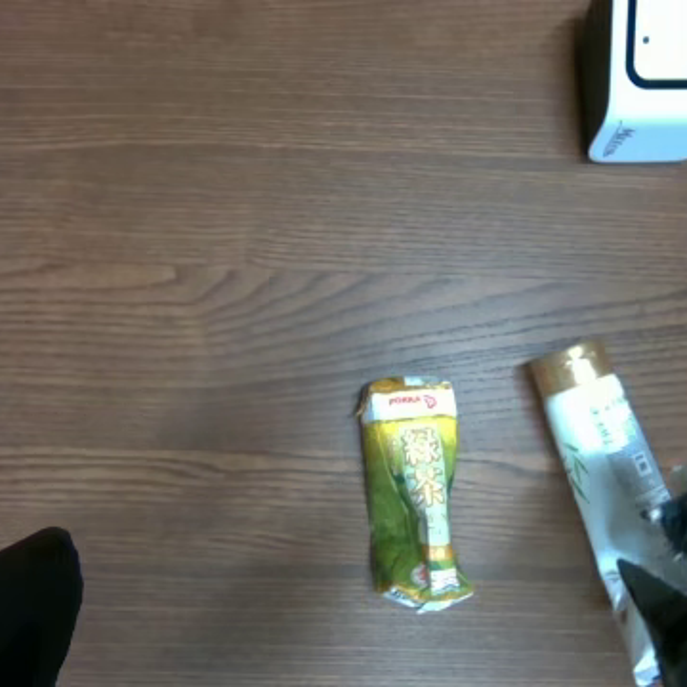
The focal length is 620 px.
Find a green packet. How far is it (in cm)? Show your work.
Location: (411, 420)
Endpoints: (404, 379), (425, 610)
Size in the image = √((425 - 404)² + (610 - 379)²) = 232 px
Real size ≈ 13.6 cm
Depth = focal length · real size / size in the image = 620 · 13.6 / 232 = 36.3 cm
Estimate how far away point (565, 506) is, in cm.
41.3
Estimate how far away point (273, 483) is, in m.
0.401
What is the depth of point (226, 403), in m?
0.406
